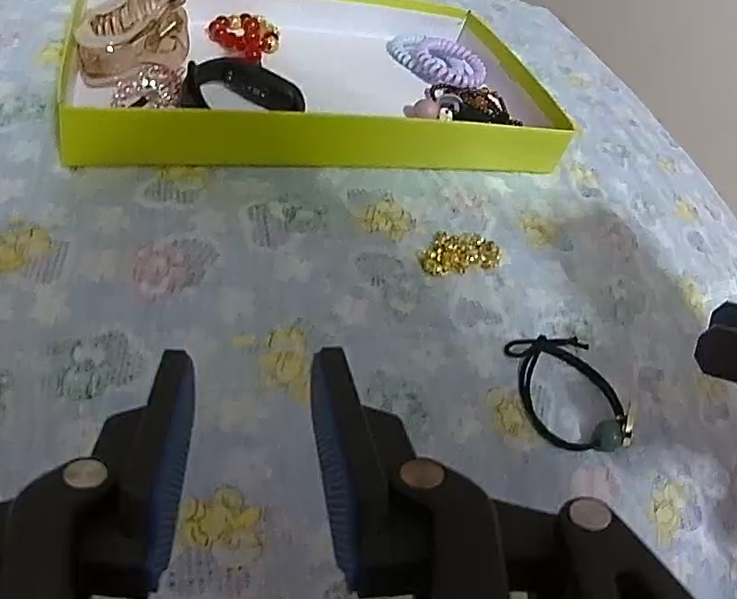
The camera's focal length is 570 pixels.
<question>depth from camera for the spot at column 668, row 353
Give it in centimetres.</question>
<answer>25.8 centimetres.</answer>
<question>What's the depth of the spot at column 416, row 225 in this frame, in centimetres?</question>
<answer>25.3 centimetres.</answer>
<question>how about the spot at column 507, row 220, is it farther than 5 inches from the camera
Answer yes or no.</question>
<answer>Yes.</answer>
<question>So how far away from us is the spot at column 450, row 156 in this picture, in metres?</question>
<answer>0.278 metres.</answer>
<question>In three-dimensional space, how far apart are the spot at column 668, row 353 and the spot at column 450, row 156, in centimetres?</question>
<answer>15.2 centimetres.</answer>
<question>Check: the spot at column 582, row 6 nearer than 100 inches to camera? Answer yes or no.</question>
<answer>Yes.</answer>
